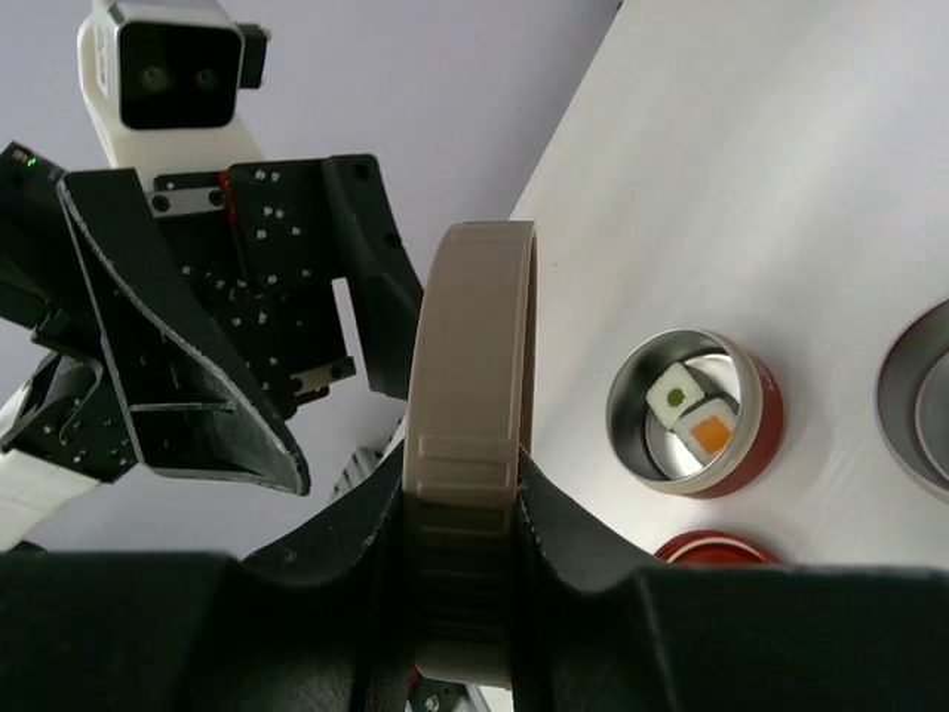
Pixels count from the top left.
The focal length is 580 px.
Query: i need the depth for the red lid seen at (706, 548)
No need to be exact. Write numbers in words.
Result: Fifteen inches.
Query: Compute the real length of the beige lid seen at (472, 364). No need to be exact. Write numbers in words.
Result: Four inches.
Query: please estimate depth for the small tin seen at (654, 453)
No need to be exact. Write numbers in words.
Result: Seventeen inches.
